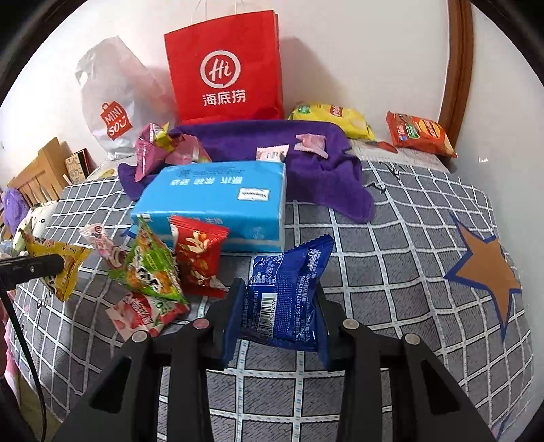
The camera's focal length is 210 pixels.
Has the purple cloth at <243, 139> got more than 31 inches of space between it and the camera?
No.
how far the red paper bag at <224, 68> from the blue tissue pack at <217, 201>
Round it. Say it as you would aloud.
Thirteen inches.
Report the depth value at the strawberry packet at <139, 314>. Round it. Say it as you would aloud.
Six inches.
